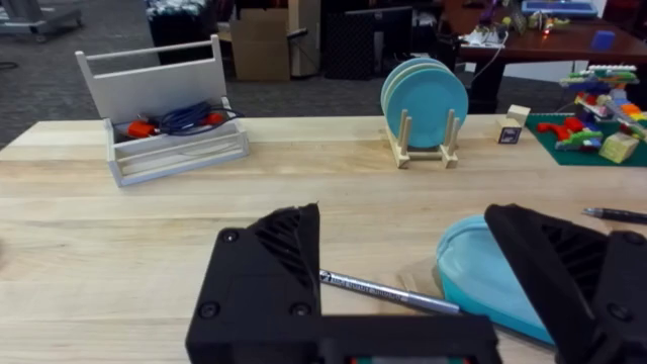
Q1. distance from camera to the point at (623, 70)? Report lengths in meters. Roughly is fine. Answer in JSON.
A1. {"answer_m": 0.54}

Q2. how far is it the point at (518, 185) to the silver-grey pen near (389, 293)
Report lengths in meters. Roughly is fine. Answer in JSON.
A2. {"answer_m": 0.27}

Q3. Estimate depth: the silver-grey pen near (389, 293). Report lengths in meters. Roughly is fine. Answer in JSON.
A3. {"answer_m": 0.34}

Q4. Let me know the depth of the point at (337, 65). Report lengths in meters. Roughly is fine. Answer in JSON.
A4. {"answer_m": 3.16}

Q5. Which object, the point at (87, 71) or the point at (554, 147), has more distance to the camera? Answer in JSON.
A5. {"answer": "point at (554, 147)"}

